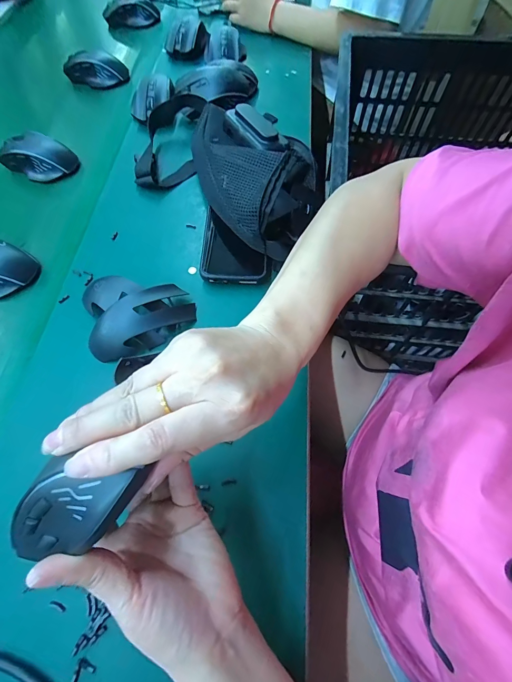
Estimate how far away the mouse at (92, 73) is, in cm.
58.6
